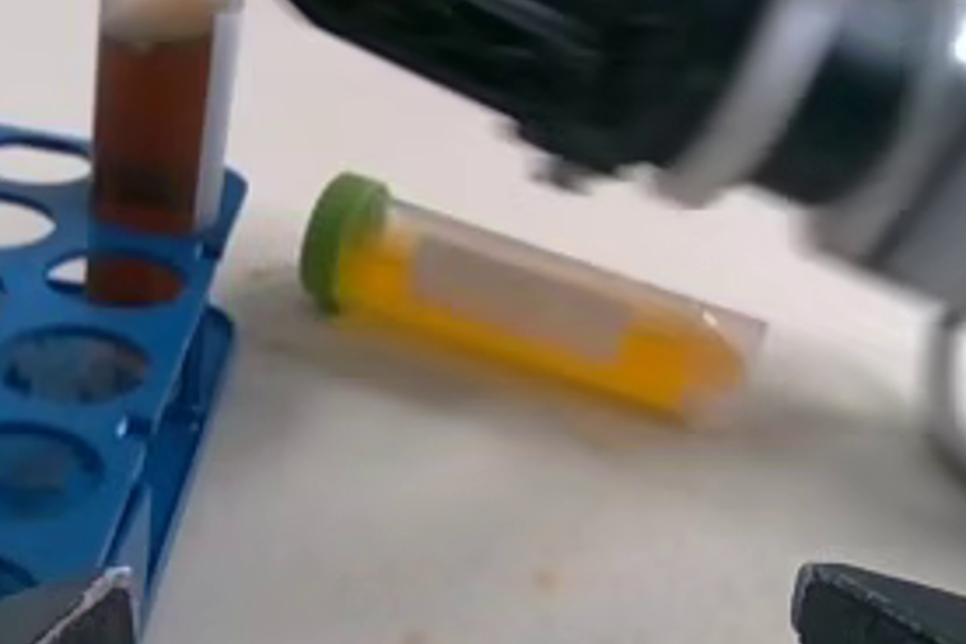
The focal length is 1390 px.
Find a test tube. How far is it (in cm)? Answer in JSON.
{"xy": [467, 288], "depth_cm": 34.6}
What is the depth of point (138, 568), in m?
0.236
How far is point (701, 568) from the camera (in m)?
0.291
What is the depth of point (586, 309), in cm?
33.8
